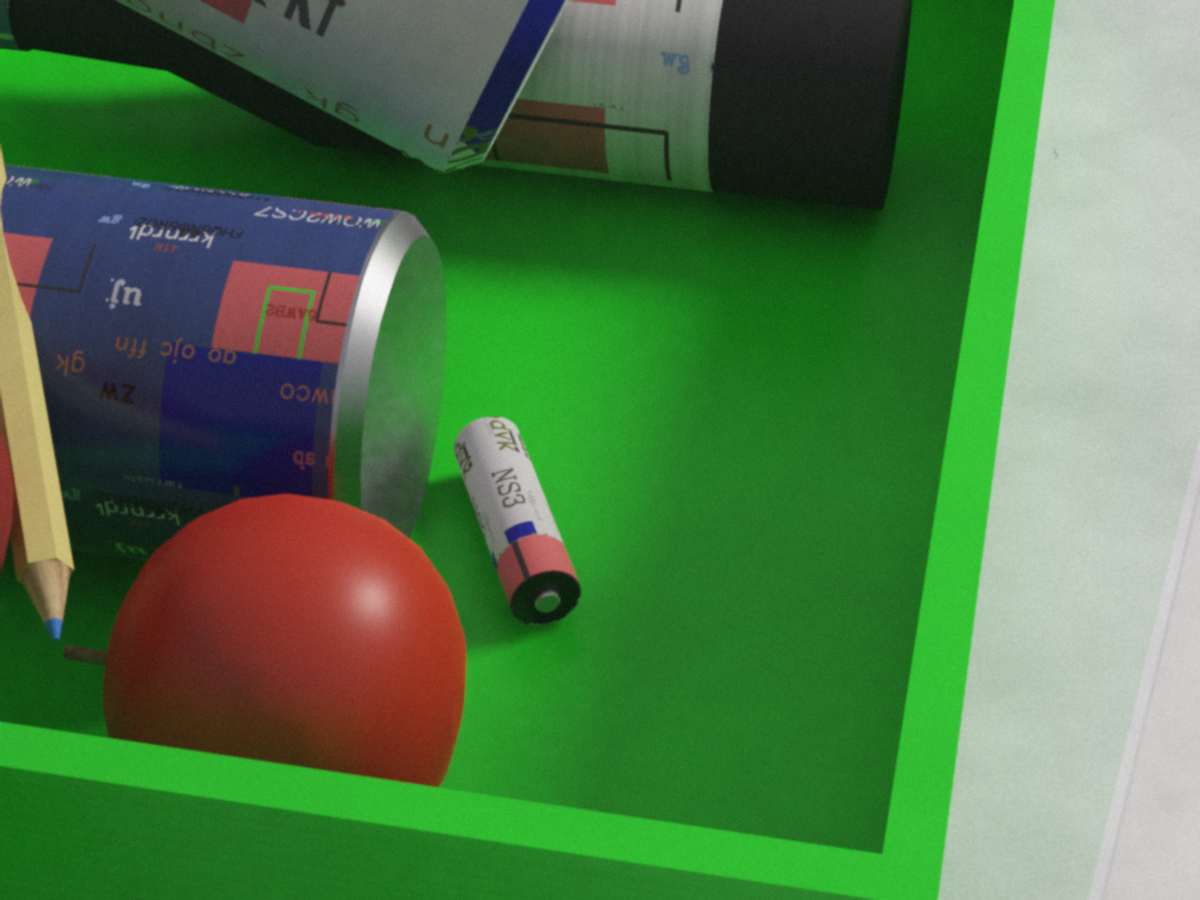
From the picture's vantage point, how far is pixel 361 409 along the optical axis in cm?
48.3

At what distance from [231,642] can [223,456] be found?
0.063 meters

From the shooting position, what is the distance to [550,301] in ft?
1.983

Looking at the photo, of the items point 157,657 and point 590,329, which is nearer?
point 157,657

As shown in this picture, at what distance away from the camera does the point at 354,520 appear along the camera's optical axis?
0.452 meters

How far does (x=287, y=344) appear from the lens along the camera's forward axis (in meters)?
0.482

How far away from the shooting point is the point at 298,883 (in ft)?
1.299

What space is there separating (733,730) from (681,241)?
0.526ft

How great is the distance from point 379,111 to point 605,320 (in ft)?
0.278

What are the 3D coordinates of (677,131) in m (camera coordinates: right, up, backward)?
(0.018, 0.073, -0.606)

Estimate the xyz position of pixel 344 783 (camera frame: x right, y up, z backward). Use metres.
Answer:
(-0.038, -0.049, -0.390)

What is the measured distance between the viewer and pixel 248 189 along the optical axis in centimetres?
63.9

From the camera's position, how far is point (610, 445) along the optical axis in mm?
564

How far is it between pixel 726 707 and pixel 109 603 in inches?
4.91

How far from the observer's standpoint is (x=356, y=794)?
0.388 metres

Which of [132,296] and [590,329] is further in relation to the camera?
[590,329]

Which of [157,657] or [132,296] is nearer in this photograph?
[157,657]

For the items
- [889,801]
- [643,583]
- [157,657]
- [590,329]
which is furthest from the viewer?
[590,329]

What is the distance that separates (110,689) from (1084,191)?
30.2 cm

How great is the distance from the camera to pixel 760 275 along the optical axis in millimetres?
613

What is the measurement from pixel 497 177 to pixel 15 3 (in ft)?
0.405

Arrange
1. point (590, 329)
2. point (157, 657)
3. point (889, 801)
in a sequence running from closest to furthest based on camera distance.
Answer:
point (157, 657)
point (889, 801)
point (590, 329)

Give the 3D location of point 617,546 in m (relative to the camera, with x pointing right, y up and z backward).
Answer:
(0.004, -0.020, -0.539)
